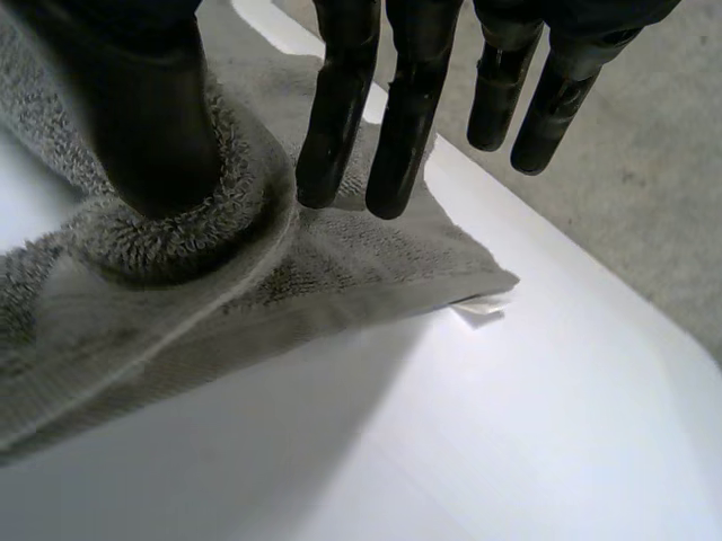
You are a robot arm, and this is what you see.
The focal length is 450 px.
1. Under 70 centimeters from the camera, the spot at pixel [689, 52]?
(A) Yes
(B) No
(A)
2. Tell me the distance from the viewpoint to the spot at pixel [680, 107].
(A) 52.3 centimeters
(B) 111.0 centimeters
(A)
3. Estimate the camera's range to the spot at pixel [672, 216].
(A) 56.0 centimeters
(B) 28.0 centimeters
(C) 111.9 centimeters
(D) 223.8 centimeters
(A)
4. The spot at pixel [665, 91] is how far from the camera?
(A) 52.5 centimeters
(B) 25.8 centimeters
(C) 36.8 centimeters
(A)
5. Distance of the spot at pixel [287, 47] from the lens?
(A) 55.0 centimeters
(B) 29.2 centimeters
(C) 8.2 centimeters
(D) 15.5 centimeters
(A)
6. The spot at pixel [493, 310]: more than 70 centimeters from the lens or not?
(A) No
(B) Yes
(A)
